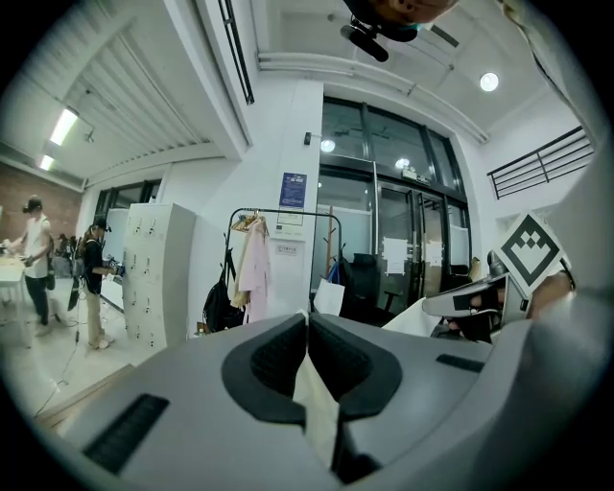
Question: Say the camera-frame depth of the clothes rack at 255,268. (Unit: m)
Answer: Roughly 1.081m.

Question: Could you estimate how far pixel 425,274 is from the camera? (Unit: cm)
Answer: Roughly 204.1cm.

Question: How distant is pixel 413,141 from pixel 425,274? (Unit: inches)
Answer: Roughly 117.5in.

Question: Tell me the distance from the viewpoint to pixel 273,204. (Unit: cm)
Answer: Roughly 170.5cm.

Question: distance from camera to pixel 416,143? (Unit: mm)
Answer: Roughly 2490mm.

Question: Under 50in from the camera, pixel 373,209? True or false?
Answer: False.

